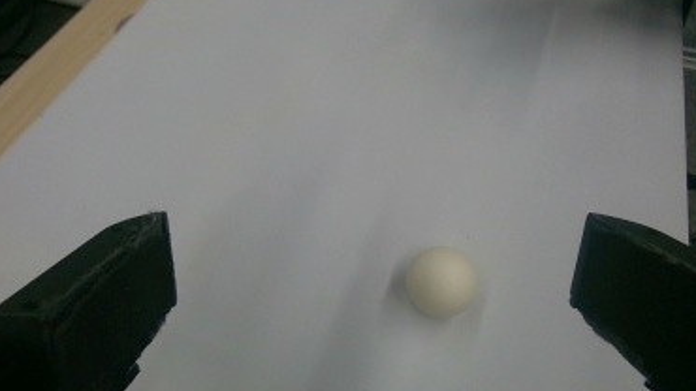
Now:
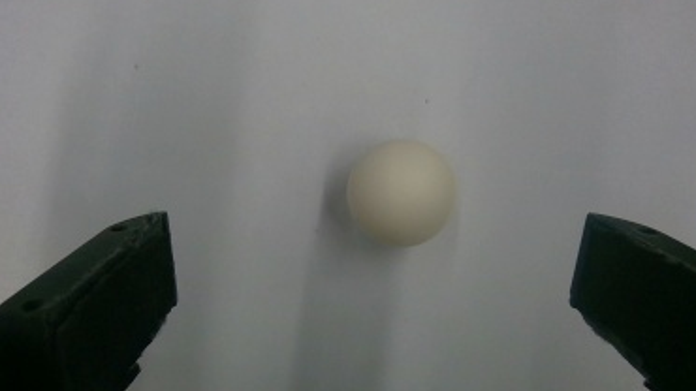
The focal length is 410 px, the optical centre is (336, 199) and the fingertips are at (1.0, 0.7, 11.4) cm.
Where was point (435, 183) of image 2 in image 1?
[465, 276]
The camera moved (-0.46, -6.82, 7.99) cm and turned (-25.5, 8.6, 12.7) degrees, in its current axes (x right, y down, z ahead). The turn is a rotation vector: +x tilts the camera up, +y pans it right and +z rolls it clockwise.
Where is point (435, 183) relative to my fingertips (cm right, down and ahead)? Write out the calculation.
Same point in image 1: (465, 276)
Lens distortion: small
Corrected for the turn = (465, 276) rotated by (25.5, -8.6, -12.7) degrees = (395, 68)
Disparity in y = 68 - 183 = -115 px
Pixels from centre = 68 - 199 = -131 px
Depth = (focal length * move down - pixels from centre * move ahead) / disparity = (410 * (-6.82) - (-131) * 7.99) / (-115) = (-2796.2 - (-1046.69)) / (-115) = -1749.51 / (-115) = 15.2 cm
Right of the camera = (x - centre x) * depth / focal length = (435 - 336) * 15.2 / 410 = 3.7 cm
Down from the camera = (y - centre y) * depth / focal length = (183 - 199) * 15.2 / 410 = -0.6 cm
Offset = (right, down, depth) - fingertips = (3.7, -0.6, 15.2) - (1.0, 0.7, 11.4) = (2.7, -1.3, 3.8) cm
Between the fingers? no
